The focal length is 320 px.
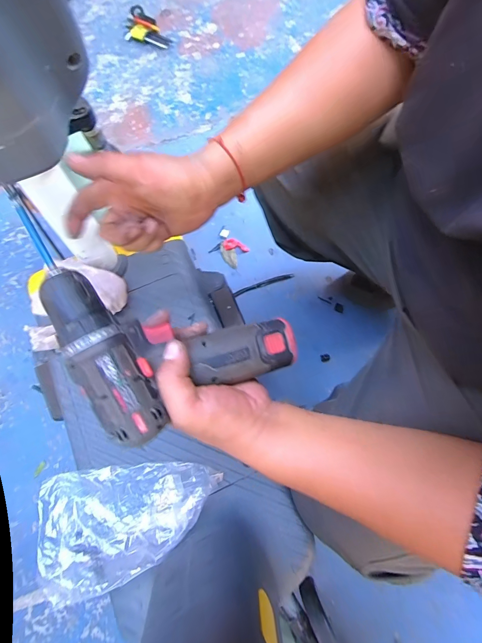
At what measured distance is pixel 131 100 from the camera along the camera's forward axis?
1.03 meters

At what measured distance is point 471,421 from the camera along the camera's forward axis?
35.1cm

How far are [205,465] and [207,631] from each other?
0.16 m

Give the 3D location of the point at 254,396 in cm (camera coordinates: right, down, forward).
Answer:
(1.3, 6.9, 30.0)

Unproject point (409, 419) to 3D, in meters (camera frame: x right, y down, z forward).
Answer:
(0.199, 0.116, 0.383)

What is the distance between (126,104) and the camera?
3.358 feet

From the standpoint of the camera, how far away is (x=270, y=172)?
361 mm

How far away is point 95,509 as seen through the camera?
403mm

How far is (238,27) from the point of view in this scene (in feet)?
3.61

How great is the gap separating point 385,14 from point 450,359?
0.34 meters

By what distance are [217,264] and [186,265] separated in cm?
36.4

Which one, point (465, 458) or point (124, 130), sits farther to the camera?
point (124, 130)

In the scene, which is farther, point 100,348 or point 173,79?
point 173,79

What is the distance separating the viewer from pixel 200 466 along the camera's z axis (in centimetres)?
39.1

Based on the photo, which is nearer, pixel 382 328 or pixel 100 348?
pixel 100 348

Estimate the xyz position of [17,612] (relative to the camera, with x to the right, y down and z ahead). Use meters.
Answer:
(-0.440, 0.573, 0.637)

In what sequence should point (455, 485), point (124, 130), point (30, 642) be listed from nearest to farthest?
point (455, 485) < point (30, 642) < point (124, 130)

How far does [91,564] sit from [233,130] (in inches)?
19.68

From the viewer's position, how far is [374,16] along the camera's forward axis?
0.973 feet

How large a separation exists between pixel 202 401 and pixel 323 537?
0.28m

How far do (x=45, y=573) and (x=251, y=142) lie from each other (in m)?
0.52

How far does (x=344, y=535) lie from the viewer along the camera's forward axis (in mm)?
391

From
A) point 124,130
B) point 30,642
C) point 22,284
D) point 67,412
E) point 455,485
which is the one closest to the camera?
point 455,485
